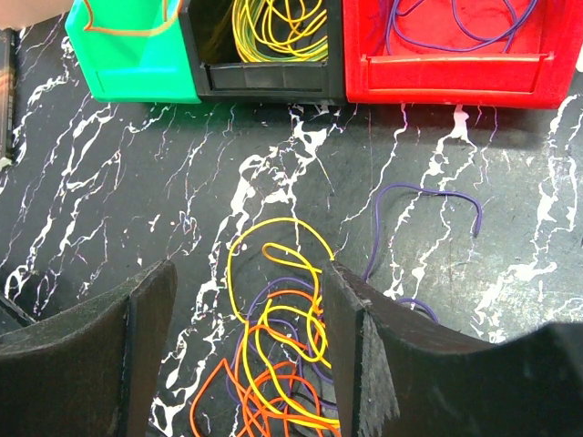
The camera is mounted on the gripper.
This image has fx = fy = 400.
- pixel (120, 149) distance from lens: 37.1 centimetres
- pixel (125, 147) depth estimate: 37.0 centimetres
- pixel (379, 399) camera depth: 7.9 centimetres
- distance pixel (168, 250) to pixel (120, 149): 12.4 centimetres
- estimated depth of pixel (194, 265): 30.5 centimetres
